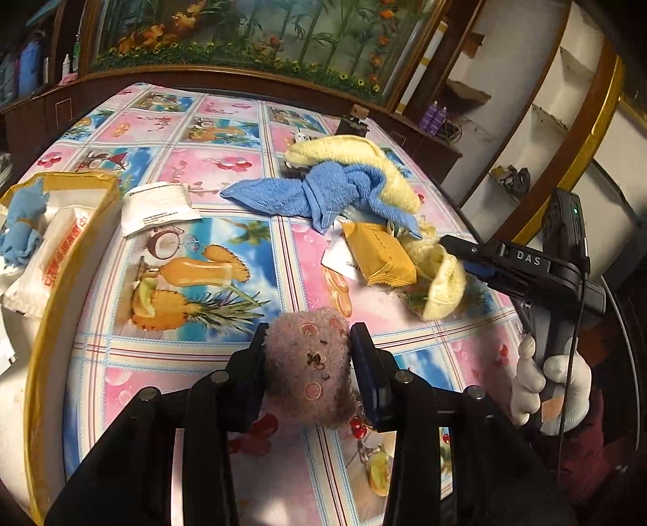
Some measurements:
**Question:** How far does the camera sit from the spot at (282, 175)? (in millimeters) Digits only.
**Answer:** 309

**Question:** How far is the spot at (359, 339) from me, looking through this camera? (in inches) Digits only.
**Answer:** 4

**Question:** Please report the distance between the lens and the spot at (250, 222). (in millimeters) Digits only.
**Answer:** 235

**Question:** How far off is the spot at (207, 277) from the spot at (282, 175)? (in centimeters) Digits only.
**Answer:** 18

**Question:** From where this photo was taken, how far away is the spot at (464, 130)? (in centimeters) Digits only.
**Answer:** 132

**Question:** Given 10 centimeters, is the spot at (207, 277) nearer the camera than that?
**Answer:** no

